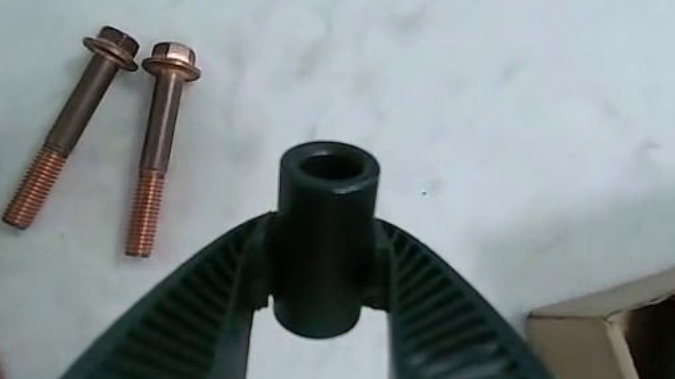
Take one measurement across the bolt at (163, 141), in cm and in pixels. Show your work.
Actual size ≈ 7.2 cm
Edge pixels: (152, 253), (174, 43)
Apparent size = √((174 − 152)² + (253 − 43)²) = 211 px
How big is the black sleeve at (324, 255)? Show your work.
Actual size ≈ 4.2 cm
Edge pixels: (319, 142), (329, 337)
Apparent size = √((329 − 319)² + (337 − 142)²) = 195 px
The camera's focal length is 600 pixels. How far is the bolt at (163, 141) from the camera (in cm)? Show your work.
Depth = focal length × actual size / apparent size = 600 × 7.2 / 211 = 20.5 cm
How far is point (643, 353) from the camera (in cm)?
21.0
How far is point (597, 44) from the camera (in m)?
0.243
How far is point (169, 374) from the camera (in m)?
0.085
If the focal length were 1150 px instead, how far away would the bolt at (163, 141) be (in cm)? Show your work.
Depth = focal length × actual size / apparent size = 1150 × 7.2 / 211 = 39.2 cm
